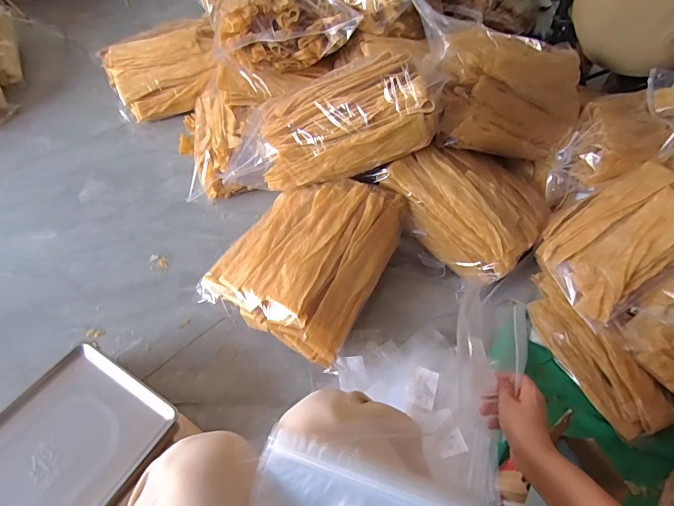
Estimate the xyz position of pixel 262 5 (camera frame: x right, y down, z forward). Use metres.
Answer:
(-0.181, -0.598, 0.946)

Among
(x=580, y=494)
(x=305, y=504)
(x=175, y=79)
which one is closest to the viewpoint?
(x=305, y=504)

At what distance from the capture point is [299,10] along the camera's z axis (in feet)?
3.214

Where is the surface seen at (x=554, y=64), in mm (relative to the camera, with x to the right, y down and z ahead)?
(489, -425, 881)

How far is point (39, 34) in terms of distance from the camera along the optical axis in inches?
64.31

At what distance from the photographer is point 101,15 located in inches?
69.24

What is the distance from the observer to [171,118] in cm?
126.1

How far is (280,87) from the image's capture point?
1.073 m

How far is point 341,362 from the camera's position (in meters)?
0.821

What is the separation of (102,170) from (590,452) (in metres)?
1.288

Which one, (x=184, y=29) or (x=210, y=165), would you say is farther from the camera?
(x=184, y=29)

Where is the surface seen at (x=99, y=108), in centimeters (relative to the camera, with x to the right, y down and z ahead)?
(-77.2, -46.7, 126.7)

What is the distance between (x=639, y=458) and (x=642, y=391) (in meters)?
0.123

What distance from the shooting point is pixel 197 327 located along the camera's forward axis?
0.848m

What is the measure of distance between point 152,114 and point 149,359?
2.566ft

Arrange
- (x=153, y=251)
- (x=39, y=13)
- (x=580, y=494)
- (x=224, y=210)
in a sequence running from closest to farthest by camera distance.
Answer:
(x=580, y=494)
(x=153, y=251)
(x=224, y=210)
(x=39, y=13)

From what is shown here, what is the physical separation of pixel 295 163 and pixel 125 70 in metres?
0.726

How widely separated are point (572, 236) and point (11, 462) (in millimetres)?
1108

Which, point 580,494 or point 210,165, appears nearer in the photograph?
point 580,494

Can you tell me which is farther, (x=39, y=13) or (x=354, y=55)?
(x=39, y=13)

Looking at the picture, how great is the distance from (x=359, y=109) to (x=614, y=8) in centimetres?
78.5

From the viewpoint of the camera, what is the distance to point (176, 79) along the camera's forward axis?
1185 mm

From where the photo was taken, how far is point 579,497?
37.6 centimetres
